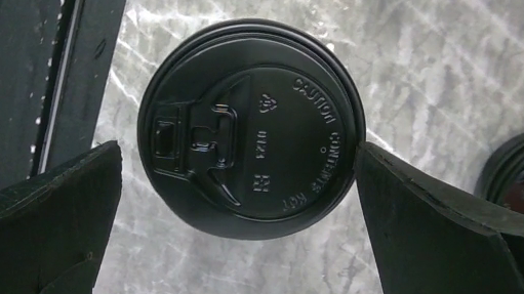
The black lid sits 0.5 inches from the gripper's fingertips.
